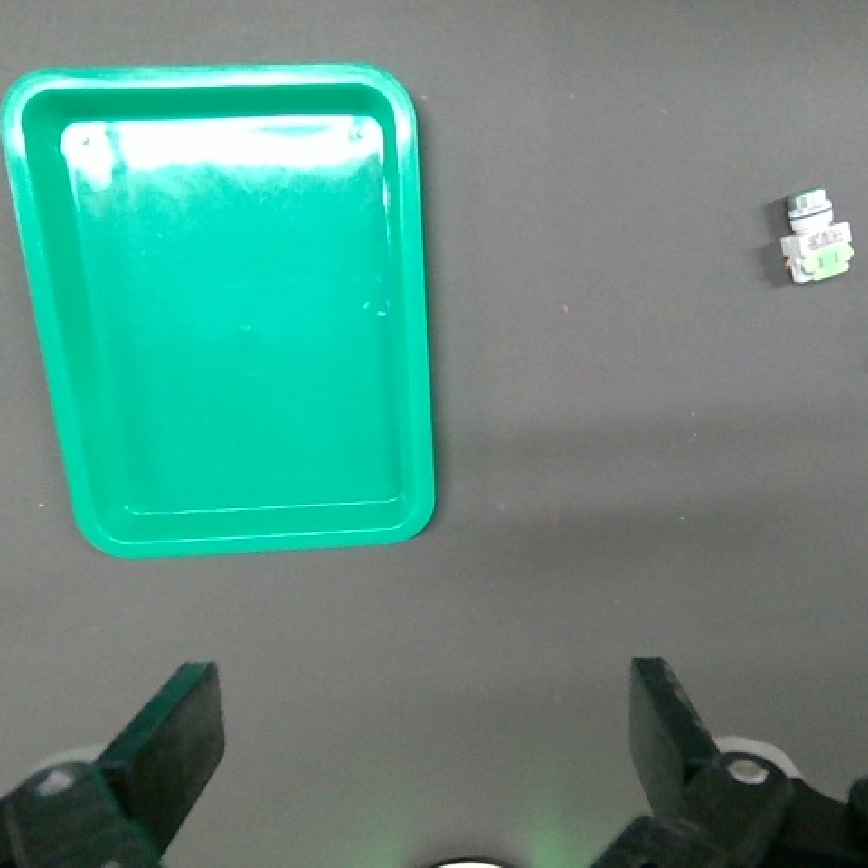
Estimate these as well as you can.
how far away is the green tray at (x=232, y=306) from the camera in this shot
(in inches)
20.2 in.
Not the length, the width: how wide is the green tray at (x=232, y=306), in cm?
26.7 cm.
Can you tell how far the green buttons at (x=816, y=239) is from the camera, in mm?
510 mm.
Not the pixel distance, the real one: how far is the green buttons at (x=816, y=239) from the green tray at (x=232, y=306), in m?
0.430 m.
